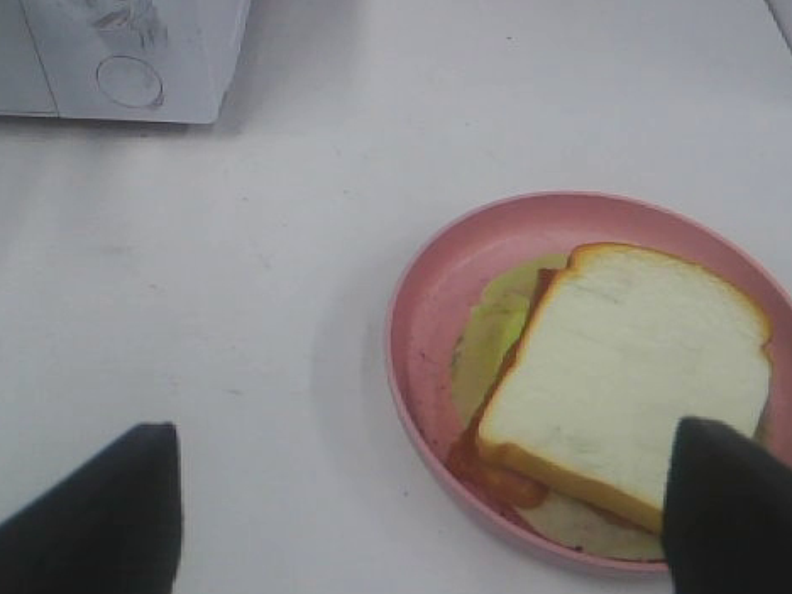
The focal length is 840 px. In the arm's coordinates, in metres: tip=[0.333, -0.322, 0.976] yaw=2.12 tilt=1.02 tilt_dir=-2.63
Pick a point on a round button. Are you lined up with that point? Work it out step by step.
Round button: pixel (129, 82)
Where the gripper would land if it went straight down: below the image
Offset right in the image ~ -0.146 m
Offset up in the image ~ 0.331 m
Image right, in the arm's axes = (cos(yaw), sin(yaw)) = (cos(2.12), sin(2.12)) = (-0.522, 0.853)
Image up, in the arm's axes = (-sin(yaw), cos(yaw)) = (-0.853, -0.522)
Move = offset right * image right + offset up * image up = -0.146 * (-0.522, 0.853) + 0.331 * (-0.853, -0.522) = (-0.206, -0.297) m
Goal = tip + move = (0.333, -0.322) + (-0.206, -0.297) = (0.127, -0.619) m
Distance to move = sqrt((-0.206)**2 + (-0.297)**2) = 0.361 m
Lined up (within 0.02 m)? 0.361 >= 0.02, so no
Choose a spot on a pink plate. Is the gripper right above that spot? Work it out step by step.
Pink plate: pixel (505, 234)
Where the gripper would land if it went straight down: below the image
Offset right in the image ~ 0.067 m
Offset up in the image ~ 0.242 m
Image right, in the arm's axes = (cos(yaw), sin(yaw)) = (cos(2.12), sin(2.12)) = (-0.522, 0.853)
Image up, in the arm's axes = (-sin(yaw), cos(yaw)) = (-0.853, -0.522)
Move = offset right * image right + offset up * image up = 0.067 * (-0.522, 0.853) + 0.242 * (-0.853, -0.522) = (-0.241, -0.069) m
Goal = tip + move = (0.333, -0.322) + (-0.241, -0.069) = (0.092, -0.391) m
Distance to move = sqrt((-0.241)**2 + (-0.069)**2) = 0.251 m
Lined up (within 0.02 m)? 0.251 >= 0.02, so no
